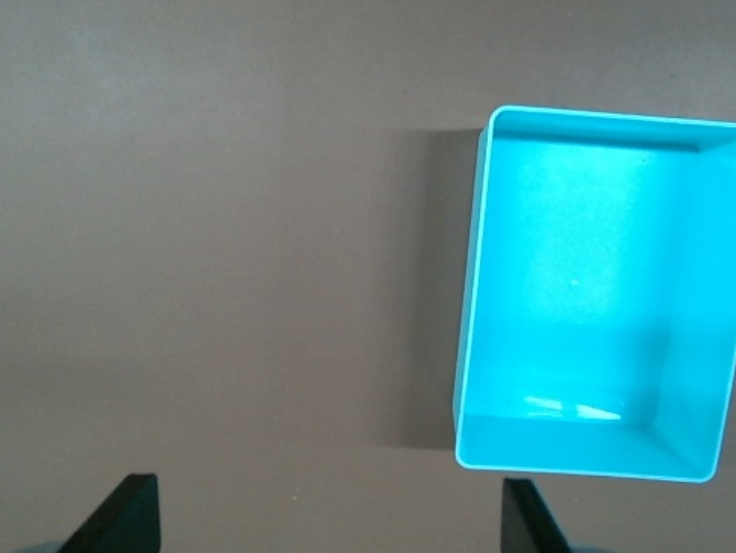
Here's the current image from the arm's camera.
**Question:** Calculate the distance from the spot at (208, 205) to the spot at (53, 81). Measure in cm.
**Answer:** 19.3

**Question:** The turquoise bin at (471, 291) is how far from the camera? Measure in cm.
**Answer:** 54.4

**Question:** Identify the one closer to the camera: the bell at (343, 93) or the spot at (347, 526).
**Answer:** Not in view

